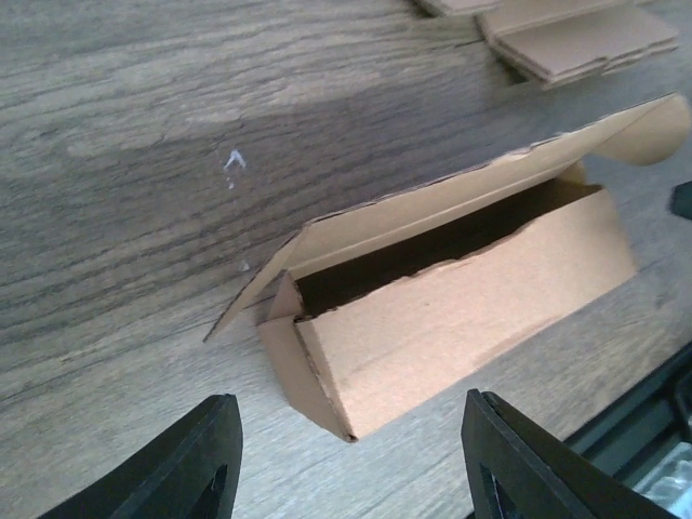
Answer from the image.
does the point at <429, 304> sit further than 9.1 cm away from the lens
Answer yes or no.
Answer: Yes
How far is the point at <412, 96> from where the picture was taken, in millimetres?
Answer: Around 297 mm
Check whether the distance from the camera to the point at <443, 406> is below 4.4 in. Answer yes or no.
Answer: No
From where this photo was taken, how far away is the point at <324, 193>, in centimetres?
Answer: Around 26.4 cm
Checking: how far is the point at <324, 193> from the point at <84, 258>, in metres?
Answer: Around 0.136 m
